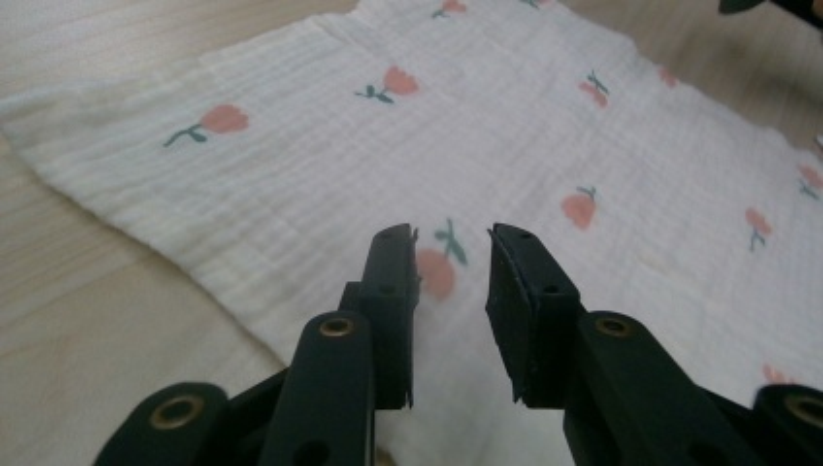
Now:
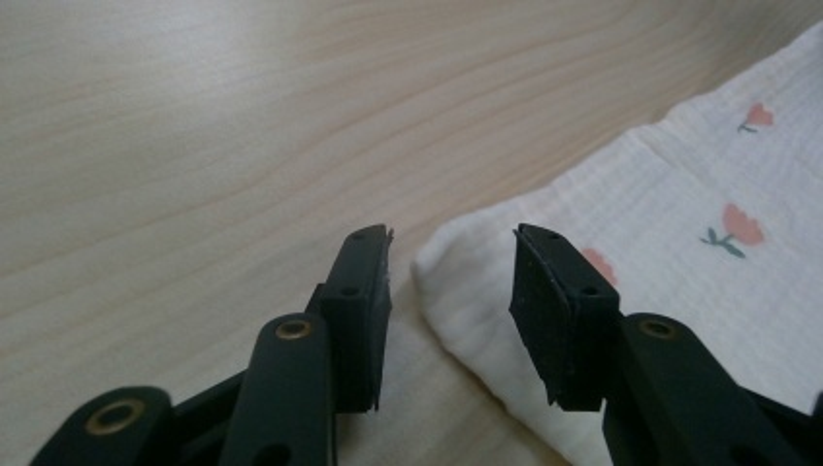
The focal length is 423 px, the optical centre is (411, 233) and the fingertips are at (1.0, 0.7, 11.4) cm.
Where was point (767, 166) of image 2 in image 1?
[449, 40]
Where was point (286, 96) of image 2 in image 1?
out of view
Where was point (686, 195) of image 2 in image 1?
[353, 63]
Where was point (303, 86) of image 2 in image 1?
out of view
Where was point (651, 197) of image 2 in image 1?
[313, 66]
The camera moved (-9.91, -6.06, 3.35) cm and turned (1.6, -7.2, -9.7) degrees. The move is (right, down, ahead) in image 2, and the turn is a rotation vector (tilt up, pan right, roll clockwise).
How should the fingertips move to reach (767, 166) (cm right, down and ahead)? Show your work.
In image 1: (449, 40)
Lens distortion: small
Corrected for the turn = (449, 40) rotated by (-1.6, 7.2, 9.7) degrees = (534, 63)
Parallax in x = 534 - 767 = -233 px
Pixels from centre = 534 - 411 = 123 px
Depth = (focal length * move right - pixels from centre * move ahead) / parallax = (423 * (-9.91) - 123 * 3.35) / (-233) = (-4191.93 - 412.05) / (-233) = -4603.98 / (-233) = 19.8 cm
Right of the camera ~ 16.9 cm
Down from the camera ~ -3.2 cm
From the fingertips = (right, down, depth) - fingertips = (16.9, -3.2, 19.8) - (1.0, 0.7, 11.4) = (15.9, -3.9, 8.4) cm
Is that point where the fingertips would close? no
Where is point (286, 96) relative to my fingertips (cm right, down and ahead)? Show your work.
In image 1: out of view, so can't triangulate
Depth by eye ~ 14.3 cm
Right of the camera = (x - centre x) * depth / focal length = (286 - 411) * 14.3 / 423 = -4.2 cm
Down from the camera = (y - centre y) * depth / focal length = (96 - 233) * 14.3 / 423 = -4.6 cm
From the fingertips = (right, down, depth) - fingertips = (-4.2, -4.6, 14.3) - (1.0, 0.7, 11.4) = (-5.2, -5.3, 2.9) cm
Is that point where the fingertips would close? no
